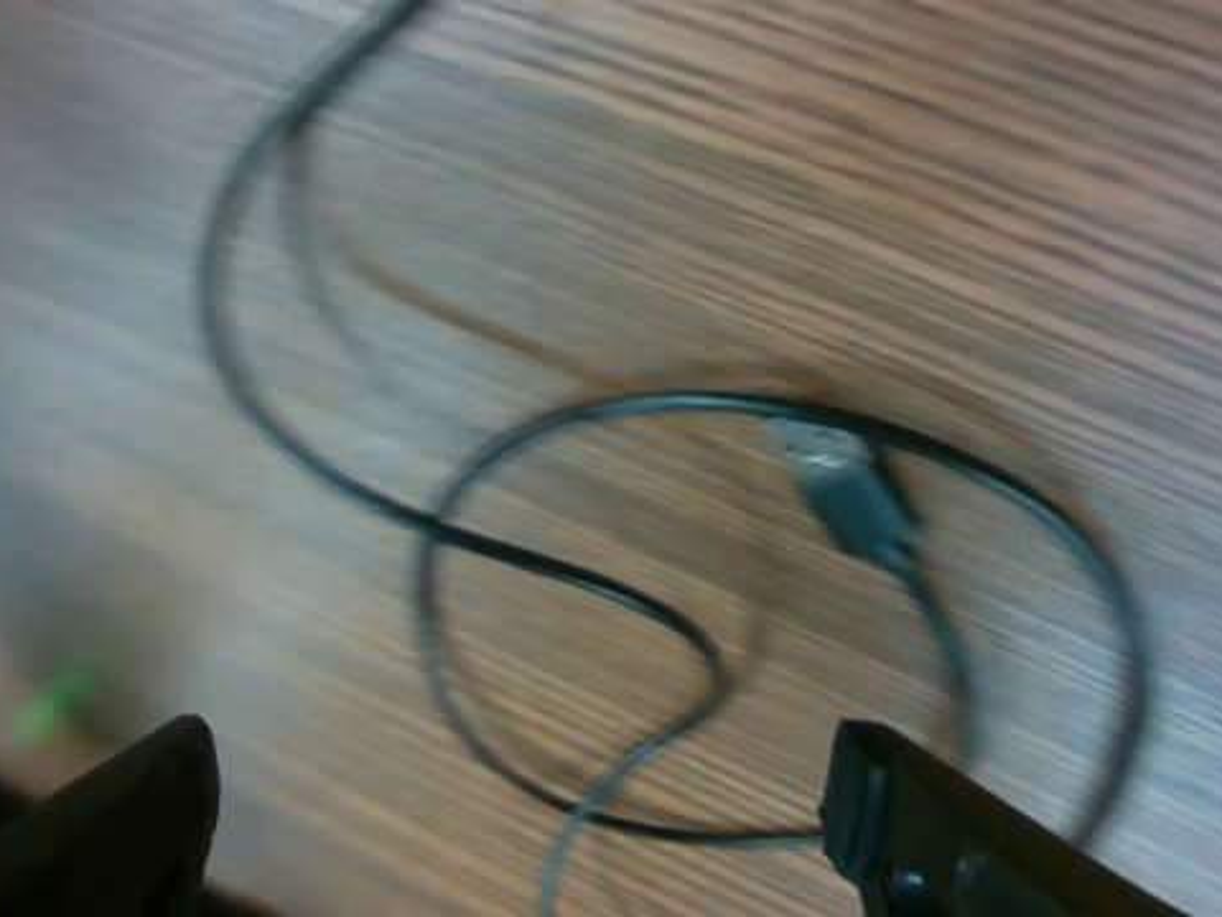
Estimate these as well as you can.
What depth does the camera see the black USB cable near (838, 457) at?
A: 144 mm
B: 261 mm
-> A
